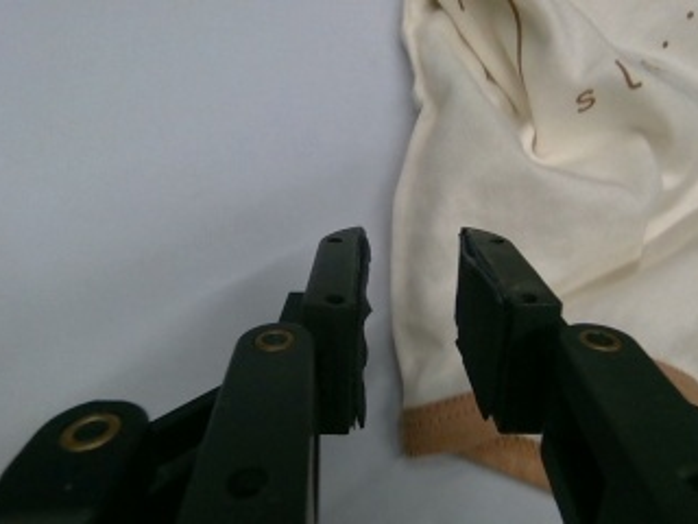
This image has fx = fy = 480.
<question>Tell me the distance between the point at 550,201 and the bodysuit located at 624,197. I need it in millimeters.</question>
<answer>30 mm</answer>
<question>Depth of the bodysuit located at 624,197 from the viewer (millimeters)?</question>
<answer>158 mm</answer>
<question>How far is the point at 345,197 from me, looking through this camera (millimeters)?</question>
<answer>147 mm</answer>
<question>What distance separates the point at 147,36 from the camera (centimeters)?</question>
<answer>15.9 cm</answer>
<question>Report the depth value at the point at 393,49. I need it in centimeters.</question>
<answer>17.5 cm</answer>
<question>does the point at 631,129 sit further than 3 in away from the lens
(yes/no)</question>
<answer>yes</answer>
